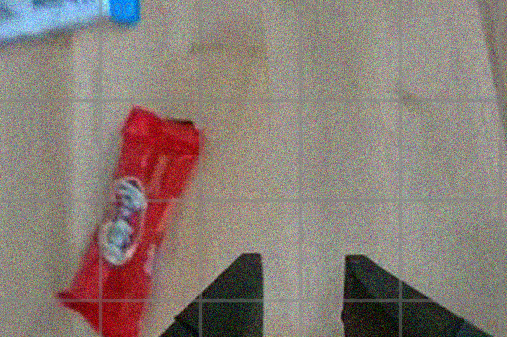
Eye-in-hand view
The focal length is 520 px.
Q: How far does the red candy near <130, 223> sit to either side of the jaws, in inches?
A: left: 2.5
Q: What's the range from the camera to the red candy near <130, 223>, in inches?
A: 7.9
